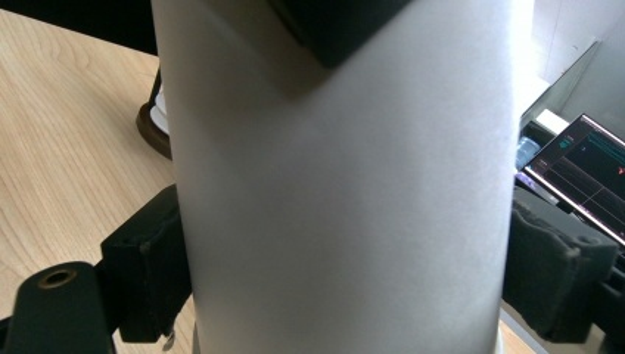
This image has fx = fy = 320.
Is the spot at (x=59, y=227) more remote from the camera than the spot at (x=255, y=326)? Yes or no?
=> yes
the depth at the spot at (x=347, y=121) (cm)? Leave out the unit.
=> 4.7
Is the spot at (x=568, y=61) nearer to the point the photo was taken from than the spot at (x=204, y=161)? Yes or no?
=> no
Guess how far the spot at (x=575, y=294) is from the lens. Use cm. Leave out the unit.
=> 6.3
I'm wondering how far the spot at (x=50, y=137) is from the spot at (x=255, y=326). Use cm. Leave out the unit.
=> 25.8
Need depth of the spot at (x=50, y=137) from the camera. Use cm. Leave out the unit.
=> 23.6
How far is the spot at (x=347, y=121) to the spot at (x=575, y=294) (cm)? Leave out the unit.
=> 5.9
